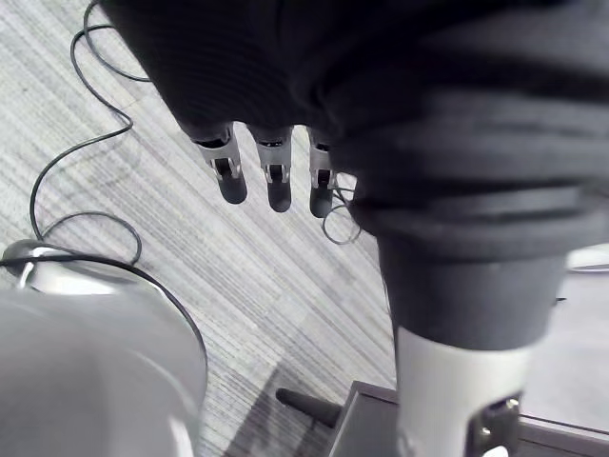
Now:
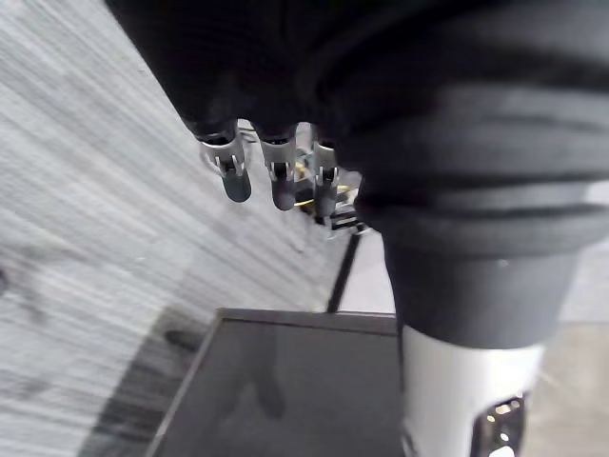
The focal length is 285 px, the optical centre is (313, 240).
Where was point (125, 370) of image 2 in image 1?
[241, 423]
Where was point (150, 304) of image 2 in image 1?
[268, 358]
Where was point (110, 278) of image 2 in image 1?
[242, 328]
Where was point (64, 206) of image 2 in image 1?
[220, 260]
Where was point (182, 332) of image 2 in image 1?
[289, 391]
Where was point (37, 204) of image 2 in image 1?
[203, 257]
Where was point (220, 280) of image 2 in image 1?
[325, 342]
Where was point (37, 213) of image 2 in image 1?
[201, 265]
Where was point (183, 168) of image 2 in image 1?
[306, 233]
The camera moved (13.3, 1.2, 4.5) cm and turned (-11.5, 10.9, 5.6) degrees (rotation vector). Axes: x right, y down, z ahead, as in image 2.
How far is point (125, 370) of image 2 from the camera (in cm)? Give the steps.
In image 1: (241, 423)
Lens distortion: small
With the camera's turn undone = (241, 423) rotated by (11.5, -10.9, -5.6) degrees = (206, 367)
Disparity in x = 206 - 125 = 81 px
Pixels from centre = 206 - 313 = -107 px
Depth = (focal length * move right - pixels from centre * move ahead) / disparity = (285 * 13.3 - (-107) * 4.5) / 81 = (3790.5 - (-481.5)) / 81 = 4272 / 81 = 52.7 cm
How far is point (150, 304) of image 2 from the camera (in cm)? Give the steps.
In image 1: (268, 358)
Lens distortion: small
With the camera's turn undone = (268, 358) rotated by (11.5, -10.9, -5.6) degrees = (224, 305)
Disparity in x = 224 - 150 = 74 px
Pixels from centre = 224 - 313 = -89 px
Depth = (focal length * move right - pixels from centre * move ahead) / disparity = (285 * 13.3 - (-89) * 4.5) / 74 = (3790.5 - (-400.5)) / 74 = 4191 / 74 = 56.6 cm
